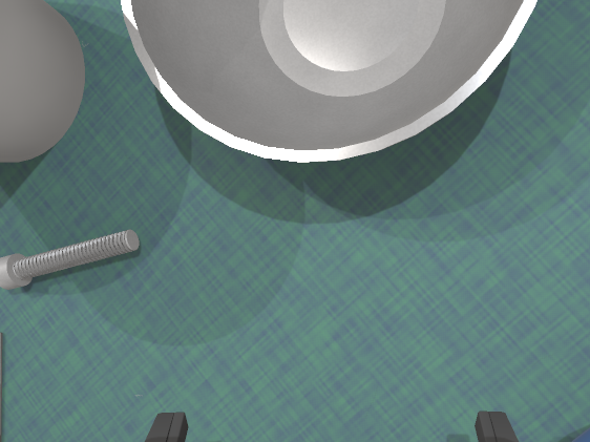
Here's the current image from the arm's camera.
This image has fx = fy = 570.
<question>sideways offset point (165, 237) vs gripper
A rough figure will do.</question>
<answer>left by 6 centimeters</answer>
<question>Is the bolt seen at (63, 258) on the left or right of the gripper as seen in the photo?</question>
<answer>left</answer>
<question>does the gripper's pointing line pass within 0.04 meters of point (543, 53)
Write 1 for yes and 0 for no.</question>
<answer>0</answer>
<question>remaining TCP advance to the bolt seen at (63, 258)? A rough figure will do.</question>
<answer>8 centimeters</answer>
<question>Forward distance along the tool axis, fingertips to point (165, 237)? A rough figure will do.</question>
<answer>8 centimeters</answer>
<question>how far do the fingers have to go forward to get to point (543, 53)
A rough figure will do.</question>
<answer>9 centimeters</answer>
